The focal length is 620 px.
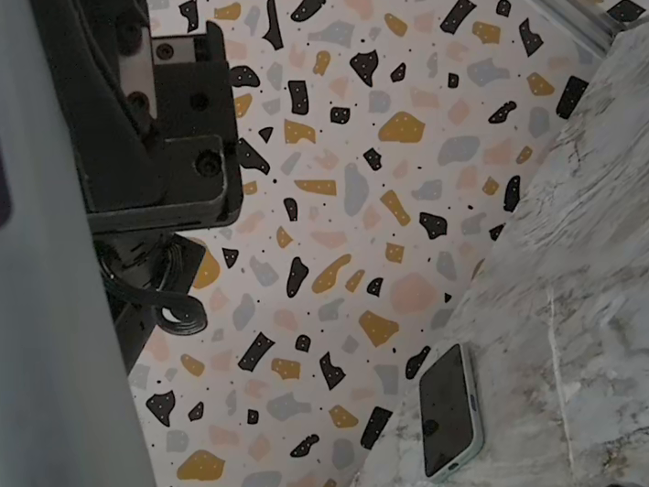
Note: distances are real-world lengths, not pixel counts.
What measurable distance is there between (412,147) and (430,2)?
183 mm

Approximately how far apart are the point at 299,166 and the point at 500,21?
1.081 ft

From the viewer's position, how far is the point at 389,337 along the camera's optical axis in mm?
852

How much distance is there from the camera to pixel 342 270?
33.09 inches

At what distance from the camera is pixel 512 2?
2.898 ft

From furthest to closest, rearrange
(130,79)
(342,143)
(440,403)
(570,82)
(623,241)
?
(570,82) > (342,143) > (440,403) > (623,241) > (130,79)

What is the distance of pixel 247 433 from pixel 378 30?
0.533m

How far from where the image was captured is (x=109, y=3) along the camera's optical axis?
0.529 feet

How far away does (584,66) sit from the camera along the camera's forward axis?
90.6cm

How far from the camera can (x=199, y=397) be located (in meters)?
0.798

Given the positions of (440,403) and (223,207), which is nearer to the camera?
(223,207)

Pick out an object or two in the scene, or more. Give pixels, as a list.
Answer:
- grey phone case (45, 306)

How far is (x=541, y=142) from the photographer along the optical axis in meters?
0.896

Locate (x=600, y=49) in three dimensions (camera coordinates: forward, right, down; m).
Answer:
(0.891, 0.361, -0.241)

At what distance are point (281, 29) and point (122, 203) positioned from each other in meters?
0.703

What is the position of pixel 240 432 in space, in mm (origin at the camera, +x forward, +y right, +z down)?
(809, -117, 237)

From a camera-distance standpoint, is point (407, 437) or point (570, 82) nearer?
point (407, 437)

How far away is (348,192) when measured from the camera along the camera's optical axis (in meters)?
0.842
